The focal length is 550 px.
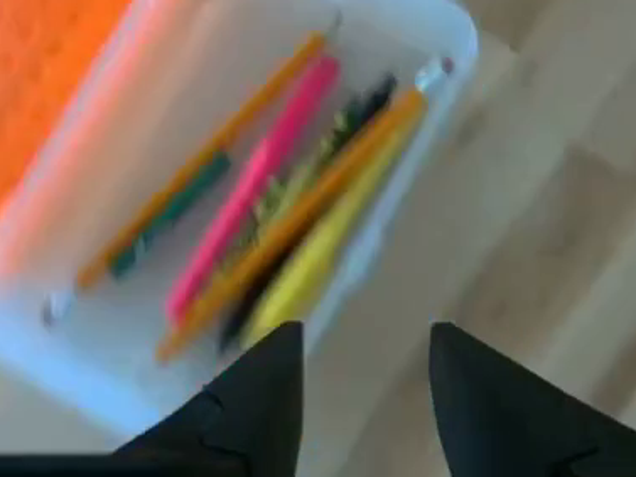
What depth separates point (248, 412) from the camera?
0.07 metres

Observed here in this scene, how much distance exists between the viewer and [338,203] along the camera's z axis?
0.24m

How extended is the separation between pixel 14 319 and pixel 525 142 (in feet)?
0.78

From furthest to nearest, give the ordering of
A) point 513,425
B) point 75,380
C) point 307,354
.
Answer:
1. point 307,354
2. point 75,380
3. point 513,425

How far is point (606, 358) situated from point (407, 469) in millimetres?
102

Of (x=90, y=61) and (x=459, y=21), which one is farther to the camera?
(x=90, y=61)

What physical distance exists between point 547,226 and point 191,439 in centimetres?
22.1

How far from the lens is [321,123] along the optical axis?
0.25 m

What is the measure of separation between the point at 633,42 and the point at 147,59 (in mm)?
225

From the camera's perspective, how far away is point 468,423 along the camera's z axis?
84 mm

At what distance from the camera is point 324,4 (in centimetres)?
25.8

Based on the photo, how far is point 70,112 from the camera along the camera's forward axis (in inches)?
8.82

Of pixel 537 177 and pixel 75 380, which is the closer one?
pixel 75 380

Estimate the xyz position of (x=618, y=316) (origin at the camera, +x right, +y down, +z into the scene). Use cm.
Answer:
(13.4, 3.5, 24.0)

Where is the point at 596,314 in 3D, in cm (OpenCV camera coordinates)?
(12.5, 3.4, 24.1)

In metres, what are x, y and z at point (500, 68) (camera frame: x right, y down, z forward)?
(0.085, -0.079, 0.255)

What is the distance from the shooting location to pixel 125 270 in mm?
246

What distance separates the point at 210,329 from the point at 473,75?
0.17 m

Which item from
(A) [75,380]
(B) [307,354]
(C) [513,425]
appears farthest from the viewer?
(B) [307,354]

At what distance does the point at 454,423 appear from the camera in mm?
90

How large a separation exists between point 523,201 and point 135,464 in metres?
0.24

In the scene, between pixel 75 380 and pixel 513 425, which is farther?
pixel 75 380

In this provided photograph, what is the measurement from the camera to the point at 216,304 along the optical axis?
234 mm
